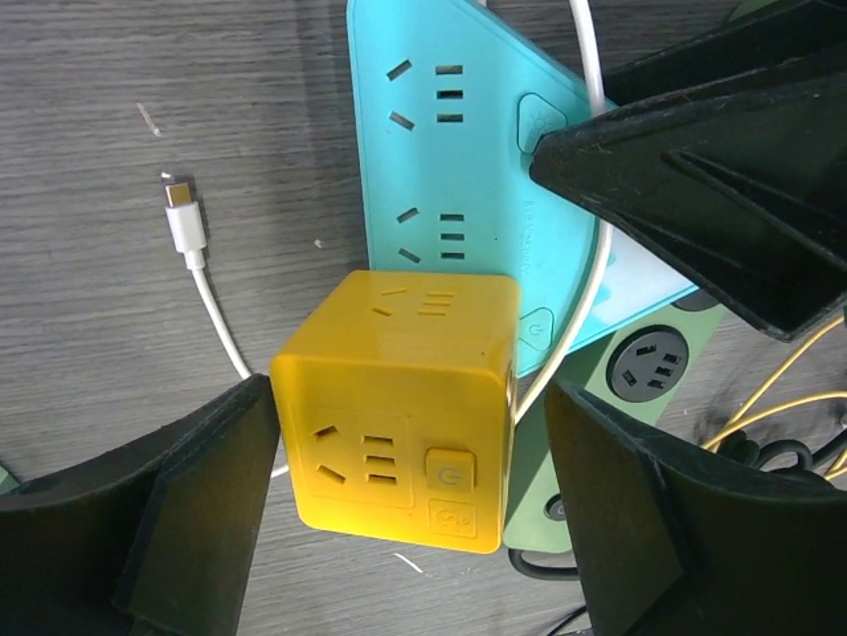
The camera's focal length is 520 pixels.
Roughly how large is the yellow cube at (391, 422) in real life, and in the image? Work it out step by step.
True size ≈ 7.7 cm
Edges: (387, 538), (397, 273)
Apparent size = √((397 - 387)² + (538 - 273)²) = 265 px
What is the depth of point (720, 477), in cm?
7.4
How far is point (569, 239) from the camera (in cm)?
15.7
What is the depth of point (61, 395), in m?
0.202
